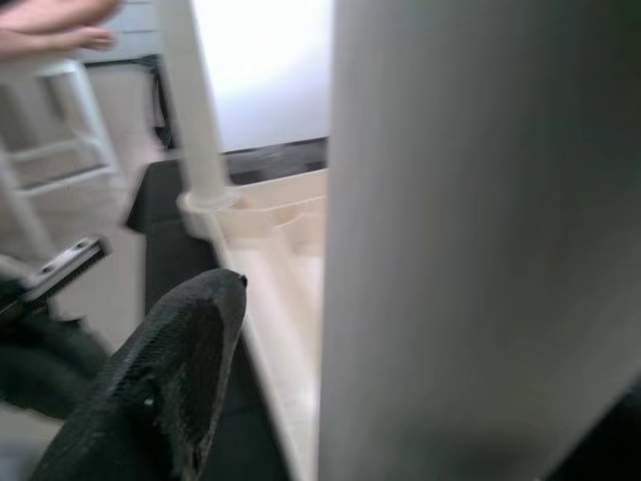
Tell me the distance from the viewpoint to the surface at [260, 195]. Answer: about 40.8 cm
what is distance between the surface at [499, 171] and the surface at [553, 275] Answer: about 2.8 cm
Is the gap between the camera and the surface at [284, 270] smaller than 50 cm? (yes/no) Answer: yes
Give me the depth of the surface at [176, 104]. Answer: about 35.3 cm
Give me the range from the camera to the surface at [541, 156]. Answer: about 6.1 cm
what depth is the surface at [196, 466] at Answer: about 6.3 cm
